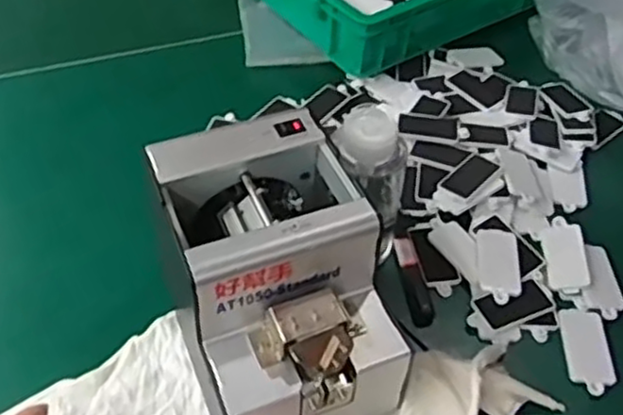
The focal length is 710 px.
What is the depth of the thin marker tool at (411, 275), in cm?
58.5
